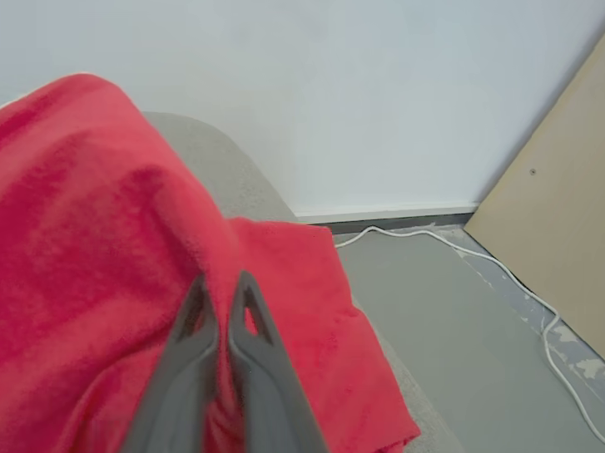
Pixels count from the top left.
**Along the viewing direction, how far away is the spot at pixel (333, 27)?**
60.9 cm.

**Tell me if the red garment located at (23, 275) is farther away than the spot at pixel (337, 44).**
No.

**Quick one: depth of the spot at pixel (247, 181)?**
31.9 cm.

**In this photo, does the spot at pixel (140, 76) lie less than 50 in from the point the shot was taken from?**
Yes.

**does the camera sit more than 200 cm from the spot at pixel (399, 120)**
No.

